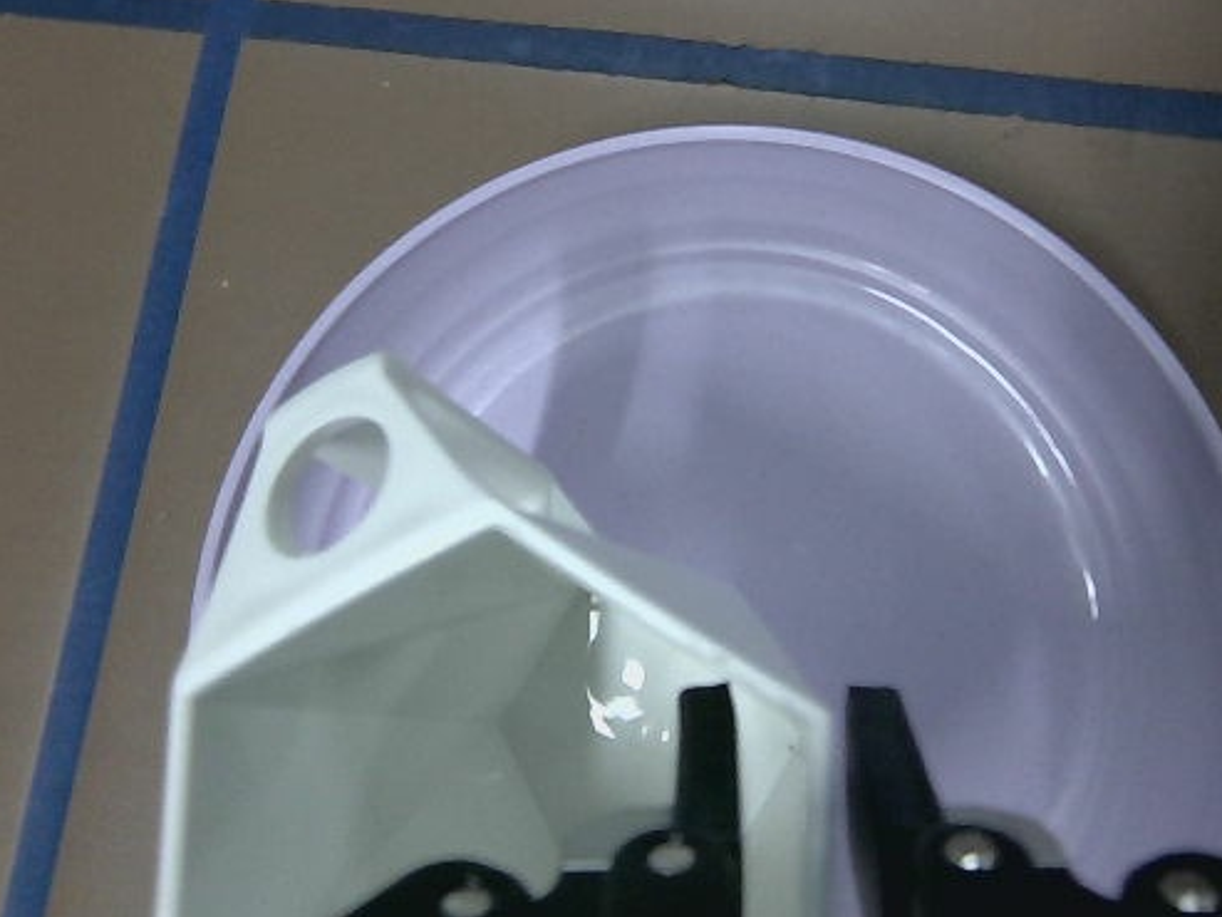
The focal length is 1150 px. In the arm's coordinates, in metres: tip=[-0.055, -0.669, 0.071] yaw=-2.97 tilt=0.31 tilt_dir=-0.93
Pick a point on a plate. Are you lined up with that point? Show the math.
Plate: at (814, 372)
Where the gripper would land: (801, 745)
Gap right in the picture ≈ -0.001 m
Gap up in the picture ≈ 0.060 m
Picture right, in the arm's axes = (cos(yaw), sin(yaw)) = (cos(-2.97), sin(-2.97)) = (-0.985, -0.171)
Picture up, in the arm's axes = (-sin(yaw), cos(yaw)) = (0.171, -0.985)
Move = gap right · picture right + gap up · picture up = -0.001 · (-0.985, -0.171) + 0.060 · (0.171, -0.985) = (0.011, -0.059) m
Target = tip + move = (-0.055, -0.669) + (0.011, -0.059) = (-0.044, -0.728) m
Length of the move = √(0.011² + (-0.059)²) = 0.060 m
Lined up (within 0.02 m)? 0.060 ≥ 0.02, so no
